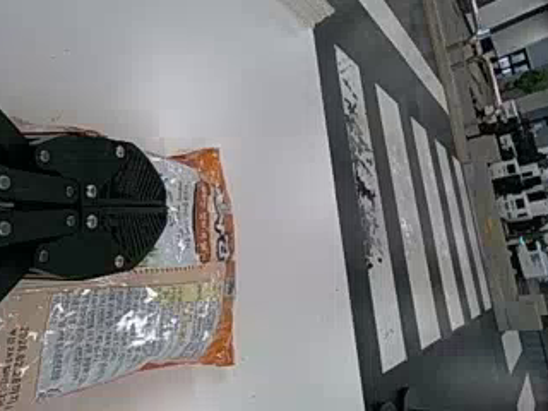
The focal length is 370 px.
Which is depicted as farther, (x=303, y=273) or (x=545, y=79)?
(x=545, y=79)

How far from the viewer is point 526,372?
6.853 meters

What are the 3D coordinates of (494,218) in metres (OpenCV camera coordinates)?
(4.005, 0.235, 6.653)

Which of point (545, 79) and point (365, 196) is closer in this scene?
point (365, 196)

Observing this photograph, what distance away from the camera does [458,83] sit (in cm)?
700.1

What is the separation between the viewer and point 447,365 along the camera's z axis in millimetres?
3201

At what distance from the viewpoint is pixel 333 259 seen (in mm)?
502

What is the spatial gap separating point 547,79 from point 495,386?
40.120ft

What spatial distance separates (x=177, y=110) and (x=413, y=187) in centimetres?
347.8

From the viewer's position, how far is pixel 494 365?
471.7 centimetres

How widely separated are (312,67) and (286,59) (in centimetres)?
7.6

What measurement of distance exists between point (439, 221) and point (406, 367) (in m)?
1.995

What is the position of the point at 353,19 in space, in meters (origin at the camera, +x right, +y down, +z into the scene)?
(0.692, -1.616, 3.197)

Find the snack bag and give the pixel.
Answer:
(96, 341)

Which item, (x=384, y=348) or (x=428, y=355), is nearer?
(x=384, y=348)

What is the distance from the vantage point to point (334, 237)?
1.713 feet

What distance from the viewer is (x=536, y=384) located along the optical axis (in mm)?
7453

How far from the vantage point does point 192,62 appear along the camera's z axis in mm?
375
